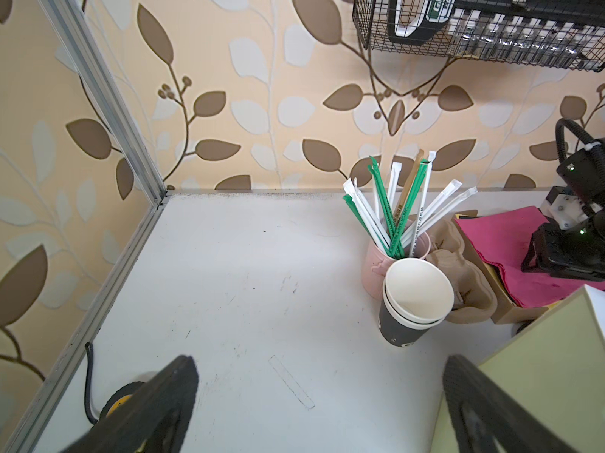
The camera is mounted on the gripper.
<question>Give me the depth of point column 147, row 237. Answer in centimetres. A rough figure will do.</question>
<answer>58 centimetres</answer>
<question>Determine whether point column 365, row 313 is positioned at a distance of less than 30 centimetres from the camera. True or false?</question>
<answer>false</answer>
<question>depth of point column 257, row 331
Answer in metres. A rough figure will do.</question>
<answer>0.42 metres</answer>
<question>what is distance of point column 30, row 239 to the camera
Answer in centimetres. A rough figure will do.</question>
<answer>42 centimetres</answer>
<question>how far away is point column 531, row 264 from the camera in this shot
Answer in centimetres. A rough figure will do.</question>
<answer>41 centimetres</answer>
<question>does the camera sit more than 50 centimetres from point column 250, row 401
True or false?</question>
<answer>false</answer>
